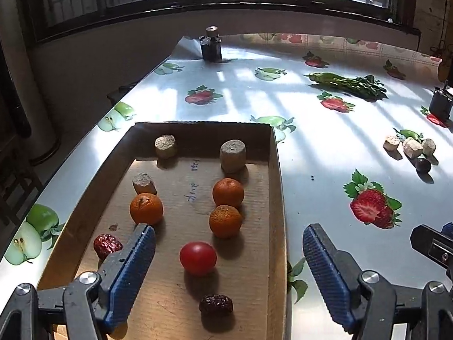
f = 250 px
Between the red tomato at (197,257) and the dark date at (217,304), the distance is 1.7 inches.
Of the two, the dark date at (217,304) and the cardboard tray, the one nearest the camera is the dark date.
Comparing the dark bottle with the red date at (108,245), the object at greater depth is the dark bottle.
From the image, the width of the red tomato is estimated at 1.2 inches.
